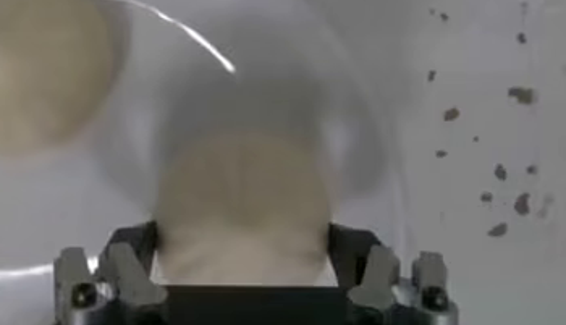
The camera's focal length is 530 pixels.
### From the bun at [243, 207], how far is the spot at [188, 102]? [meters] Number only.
0.057

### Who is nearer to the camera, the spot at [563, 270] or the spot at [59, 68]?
spot at [59, 68]

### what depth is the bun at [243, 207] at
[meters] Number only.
0.228

